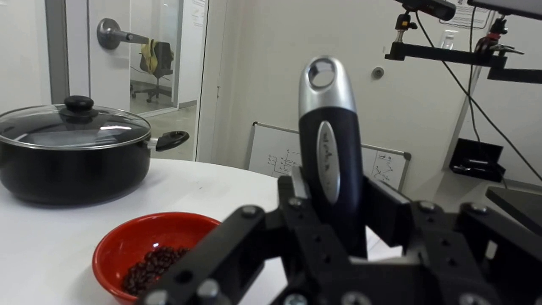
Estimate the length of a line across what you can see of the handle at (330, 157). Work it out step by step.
Actual size ≈ 2.8 cm
Opposite edges: (302, 159), (360, 155)
Apparent size = sqrt((360 - 302)^2 + (159 - 155)^2) = 58 px
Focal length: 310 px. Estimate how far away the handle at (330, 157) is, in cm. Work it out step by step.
Distance = focal length * actual size / apparent size = 310 * 2.8 / 58 = 15.0 cm
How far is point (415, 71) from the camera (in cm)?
162.7
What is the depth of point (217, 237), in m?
0.104
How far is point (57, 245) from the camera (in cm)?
42.8
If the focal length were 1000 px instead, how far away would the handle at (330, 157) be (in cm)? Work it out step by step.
Distance = focal length * actual size / apparent size = 1000 * 2.8 / 58 = 48.3 cm
